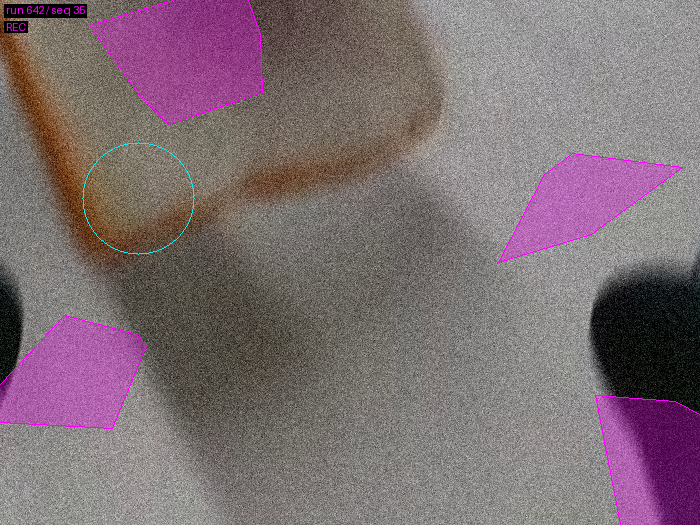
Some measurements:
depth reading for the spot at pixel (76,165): 190 mm.
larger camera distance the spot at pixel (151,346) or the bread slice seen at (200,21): The spot at pixel (151,346).
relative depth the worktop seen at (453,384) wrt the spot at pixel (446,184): -71 mm.
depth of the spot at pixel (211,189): 205 mm.
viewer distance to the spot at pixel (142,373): 242 mm.
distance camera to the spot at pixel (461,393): 254 mm.
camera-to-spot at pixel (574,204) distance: 324 mm.
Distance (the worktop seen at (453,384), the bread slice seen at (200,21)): 123 mm.
